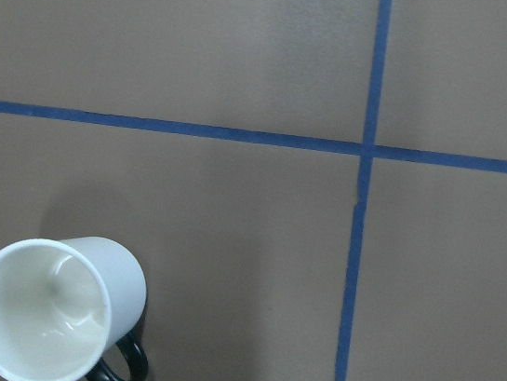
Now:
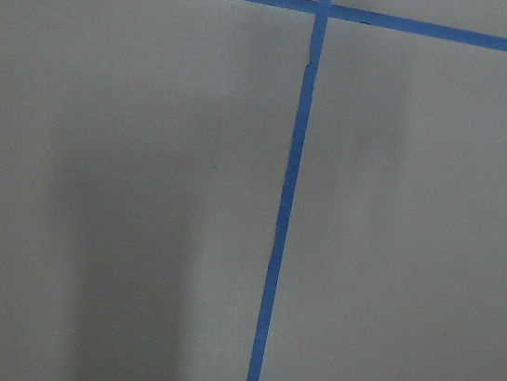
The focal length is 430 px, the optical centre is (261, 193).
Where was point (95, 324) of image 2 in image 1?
out of view
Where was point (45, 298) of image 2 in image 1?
out of view
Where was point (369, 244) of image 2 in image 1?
out of view
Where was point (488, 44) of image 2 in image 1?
out of view
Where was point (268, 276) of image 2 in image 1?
out of view
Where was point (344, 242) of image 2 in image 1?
out of view
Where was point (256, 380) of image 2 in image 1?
out of view
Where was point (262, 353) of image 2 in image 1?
out of view
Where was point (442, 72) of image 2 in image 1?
out of view
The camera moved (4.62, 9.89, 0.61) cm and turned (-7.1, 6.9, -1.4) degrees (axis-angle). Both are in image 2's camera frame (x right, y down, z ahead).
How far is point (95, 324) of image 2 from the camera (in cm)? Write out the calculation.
Match in image 1: out of view, so can't triangulate
Depth by eye ≈ 35.3 cm
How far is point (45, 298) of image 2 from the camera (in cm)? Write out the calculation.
Match in image 1: out of view, so can't triangulate
Depth by eye ≈ 35.0 cm
